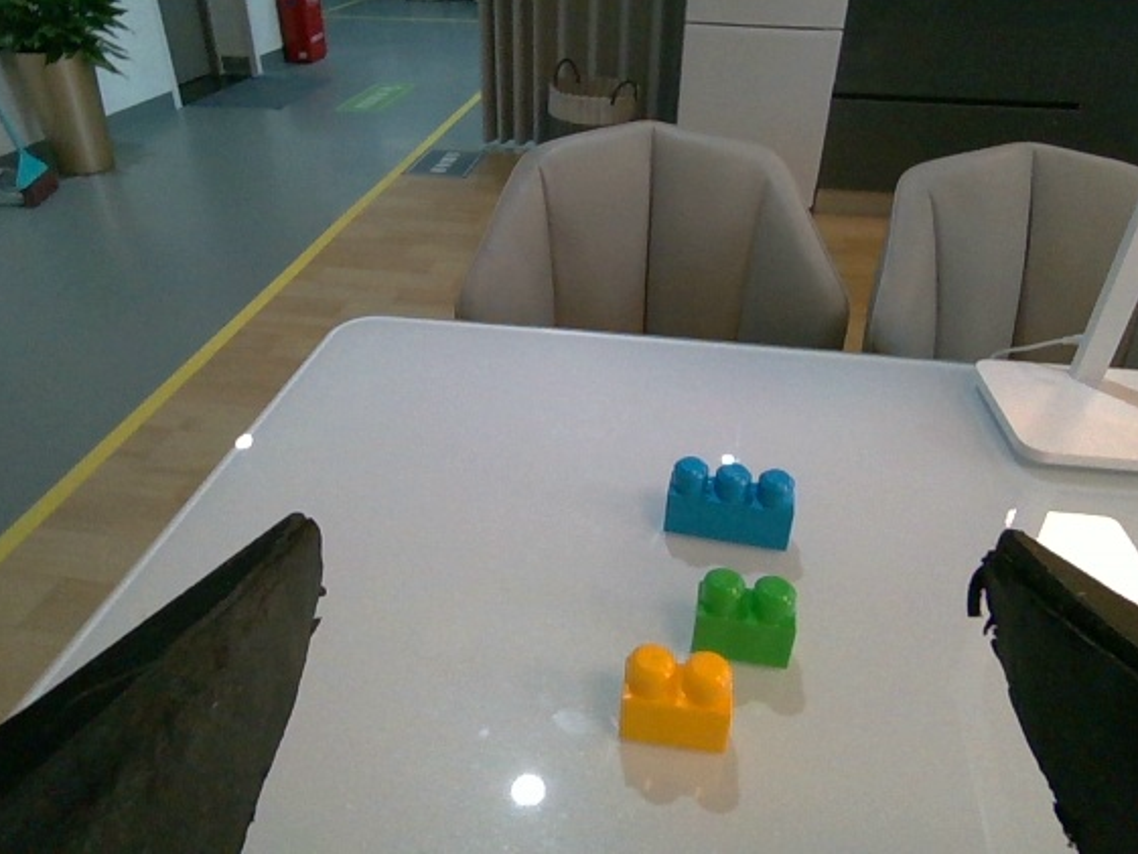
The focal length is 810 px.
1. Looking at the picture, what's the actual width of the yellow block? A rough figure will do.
It measures about 61mm.
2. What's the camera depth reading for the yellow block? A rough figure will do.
451mm from the camera.
